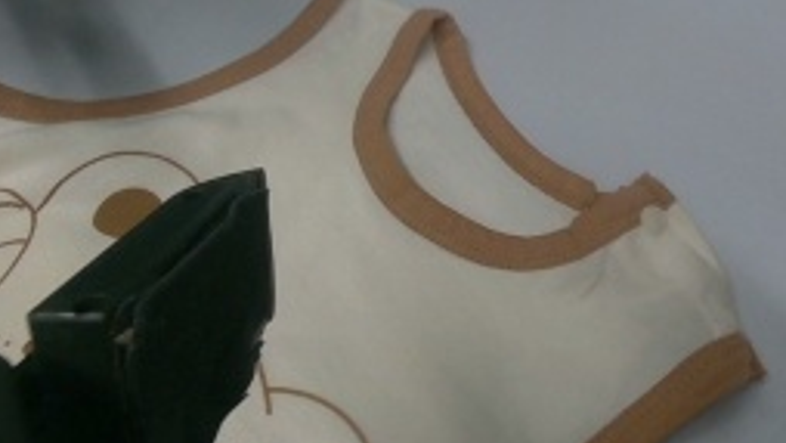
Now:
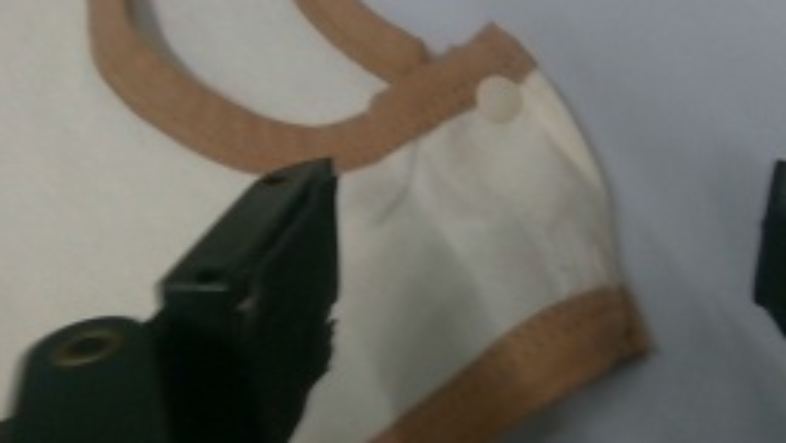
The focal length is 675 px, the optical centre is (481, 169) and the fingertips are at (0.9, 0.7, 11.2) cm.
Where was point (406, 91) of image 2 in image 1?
[594, 215]
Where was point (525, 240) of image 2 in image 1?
[687, 305]
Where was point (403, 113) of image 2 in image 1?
[595, 228]
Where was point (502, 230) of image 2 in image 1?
[670, 300]
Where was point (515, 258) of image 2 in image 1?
[681, 316]
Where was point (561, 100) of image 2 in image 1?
[691, 221]
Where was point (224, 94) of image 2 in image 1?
[465, 216]
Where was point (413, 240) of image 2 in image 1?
[610, 307]
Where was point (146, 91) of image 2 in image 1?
[416, 213]
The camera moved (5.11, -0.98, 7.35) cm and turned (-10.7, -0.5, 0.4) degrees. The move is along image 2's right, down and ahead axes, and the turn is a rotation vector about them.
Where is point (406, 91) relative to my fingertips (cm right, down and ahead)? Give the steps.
Same point in image 1: (594, 215)
Lens distortion: small
Corrected for the turn = (594, 215) rotated by (10.7, 0.5, -0.4) degrees = (601, 88)
Parallax in x = 601 − 406 = 195 px
Pixels from centre = 601 − 481 = 120 px
Depth = (focal length × move right − pixels from centre × move ahead) ÷ parallax = (675 × 5.11 − 120 × 7.35) ÷ 195 = (3449.25 − 882) ÷ 195 = 2567.25 ÷ 195 = 13.2 cm
Right of the camera = (x − centre x) × depth ÷ focal length = (406 − 481) × 13.2 ÷ 675 = -1.5 cm
Down from the camera = (y − centre y) × depth ÷ focal length = (91 − 169) × 13.2 ÷ 675 = -1.5 cm
Offset = (right, down, depth) − fingertips = (-1.5, -1.5, 13.2) − (0.9, 0.7, 11.2) = (-2.4, -2.2, 2.0) cm
Between the fingers? no
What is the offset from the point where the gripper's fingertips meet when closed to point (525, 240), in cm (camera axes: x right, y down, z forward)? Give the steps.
Same point in image 1: (687, 305)
Lens distortion: small
Corrected for the turn = (687, 305) rotated by (10.7, 0.5, -0.4) degrees = (690, 176)
Parallax in x = 690 − 525 = 165 px
Pixels from centre = 690 − 481 = 209 px
Depth = (focal length × move right − pixels from centre × move ahead) ÷ parallax = (675 × 5.11 − 209 × 7.35) ÷ 165 = (3449.25 − 1536.15) ÷ 165 = 1913.1 ÷ 165 = 11.6 cm
Right of the camera = (x − centre x) × depth ÷ focal length = (525 − 481) × 11.6 ÷ 675 = 0.8 cm
Down from the camera = (y − centre y) × depth ÷ focal length = (240 − 169) × 11.6 ÷ 675 = 1.2 cm
Offset = (right, down, depth) − fingertips = (0.8, 1.2, 11.6) − (0.9, 0.7, 11.2) = (-0.1, 0.5, 0.4) cm
Between the fingers? yes
